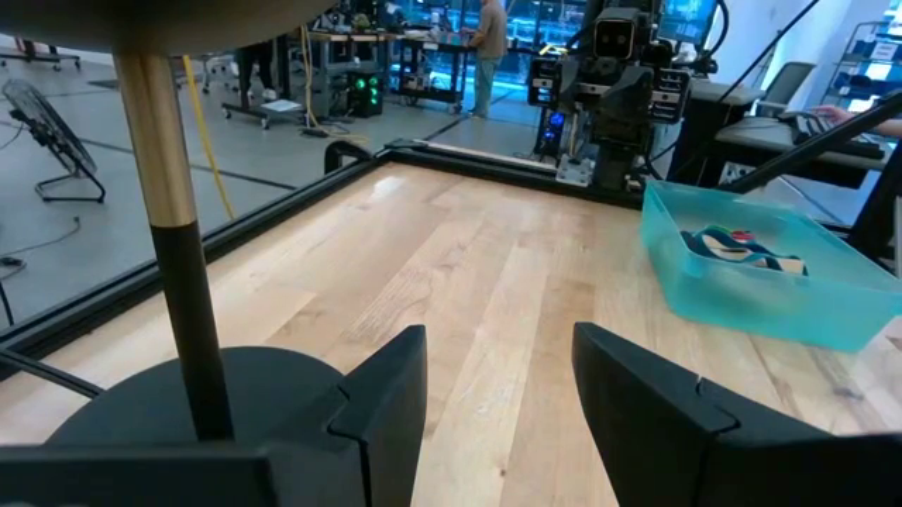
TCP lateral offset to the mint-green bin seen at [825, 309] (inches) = right: 12
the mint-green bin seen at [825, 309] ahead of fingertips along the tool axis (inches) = 10
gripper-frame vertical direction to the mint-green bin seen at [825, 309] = down
